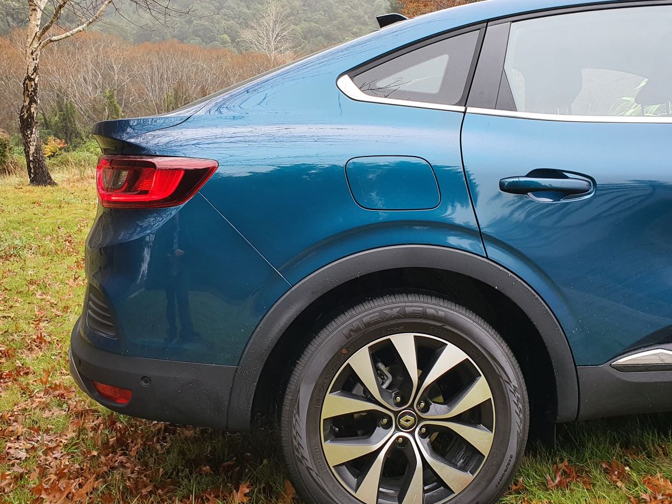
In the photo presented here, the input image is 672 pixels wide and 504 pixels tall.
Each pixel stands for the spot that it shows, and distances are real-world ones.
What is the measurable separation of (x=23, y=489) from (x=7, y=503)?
3.6 inches

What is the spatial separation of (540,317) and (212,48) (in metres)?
47.4

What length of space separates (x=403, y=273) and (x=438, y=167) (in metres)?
0.36

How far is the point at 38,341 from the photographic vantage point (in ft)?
13.3

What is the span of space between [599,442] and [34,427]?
8.62ft

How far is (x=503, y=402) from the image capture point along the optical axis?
73.1 inches

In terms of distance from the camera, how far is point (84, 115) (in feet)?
106

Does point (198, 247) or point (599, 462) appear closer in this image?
point (198, 247)

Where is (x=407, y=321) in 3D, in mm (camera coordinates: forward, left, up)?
(1802, -225, -215)

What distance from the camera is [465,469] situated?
74.5 inches

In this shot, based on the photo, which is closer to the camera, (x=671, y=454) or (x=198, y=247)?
(x=198, y=247)

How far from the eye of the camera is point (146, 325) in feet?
5.71

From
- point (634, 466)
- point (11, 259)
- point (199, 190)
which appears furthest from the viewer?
point (11, 259)

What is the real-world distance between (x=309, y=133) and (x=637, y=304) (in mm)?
1190

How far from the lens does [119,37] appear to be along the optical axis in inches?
1616

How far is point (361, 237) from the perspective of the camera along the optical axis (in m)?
1.73

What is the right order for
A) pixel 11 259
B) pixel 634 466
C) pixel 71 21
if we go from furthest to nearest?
pixel 71 21 → pixel 11 259 → pixel 634 466

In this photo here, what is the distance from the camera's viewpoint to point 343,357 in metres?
1.79

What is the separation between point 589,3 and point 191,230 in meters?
1.65

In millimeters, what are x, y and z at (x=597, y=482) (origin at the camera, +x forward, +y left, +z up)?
(2155, -955, -835)

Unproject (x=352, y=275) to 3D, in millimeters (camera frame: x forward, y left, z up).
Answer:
(1732, -51, -68)

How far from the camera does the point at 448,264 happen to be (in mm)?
1757

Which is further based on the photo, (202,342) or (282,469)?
(282,469)
